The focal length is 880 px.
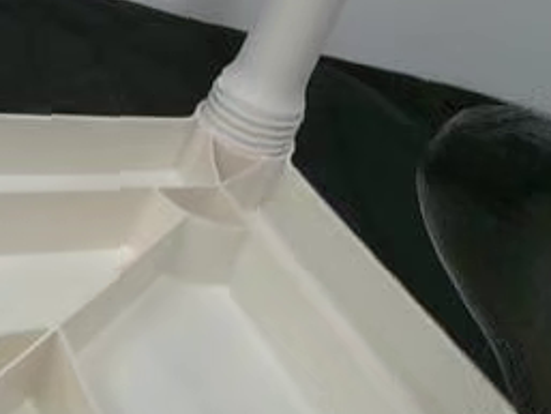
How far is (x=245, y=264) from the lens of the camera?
36.8 cm

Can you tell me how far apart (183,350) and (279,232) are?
0.06m

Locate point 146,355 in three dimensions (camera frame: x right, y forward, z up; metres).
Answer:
(-0.048, 0.329, -0.054)

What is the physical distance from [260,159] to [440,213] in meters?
0.25

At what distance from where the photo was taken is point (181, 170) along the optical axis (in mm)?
362

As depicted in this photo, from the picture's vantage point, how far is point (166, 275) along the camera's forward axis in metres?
0.36

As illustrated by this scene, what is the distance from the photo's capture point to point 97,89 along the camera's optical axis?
1.744ft

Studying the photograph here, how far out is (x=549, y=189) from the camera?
8.4cm

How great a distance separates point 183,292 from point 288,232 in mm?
49

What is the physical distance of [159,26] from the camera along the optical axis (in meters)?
0.59

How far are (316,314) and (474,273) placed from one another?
0.25m

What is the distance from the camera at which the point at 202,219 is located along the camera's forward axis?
0.36 metres

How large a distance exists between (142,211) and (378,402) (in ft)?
0.38

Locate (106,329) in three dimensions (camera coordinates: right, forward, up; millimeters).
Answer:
(-63, 326, -45)

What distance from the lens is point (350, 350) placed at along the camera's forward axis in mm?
340

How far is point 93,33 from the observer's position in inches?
22.27

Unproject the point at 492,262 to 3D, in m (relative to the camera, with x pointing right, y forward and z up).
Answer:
(0.022, 0.096, -0.005)
